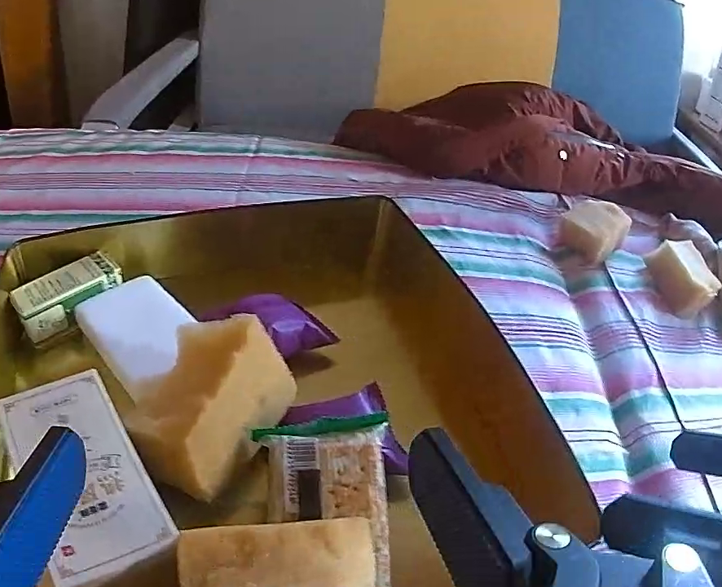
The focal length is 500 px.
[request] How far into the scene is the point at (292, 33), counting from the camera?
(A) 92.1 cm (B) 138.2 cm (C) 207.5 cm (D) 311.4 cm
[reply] (A) 92.1 cm
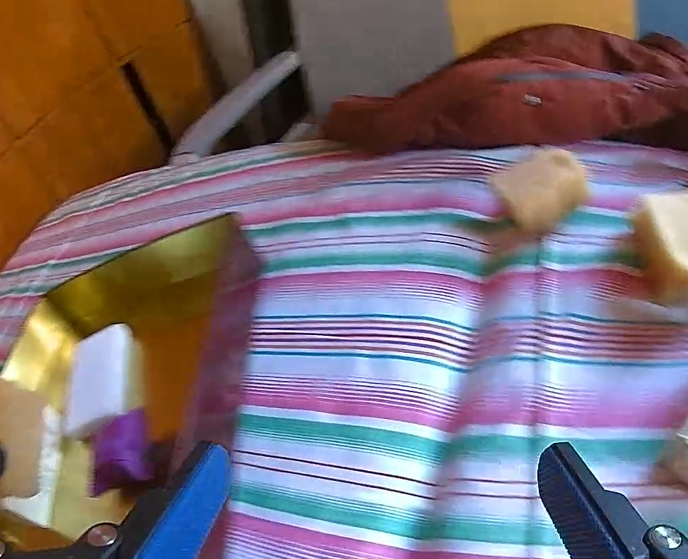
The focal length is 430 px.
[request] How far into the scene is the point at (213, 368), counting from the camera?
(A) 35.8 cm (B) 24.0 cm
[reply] (B) 24.0 cm
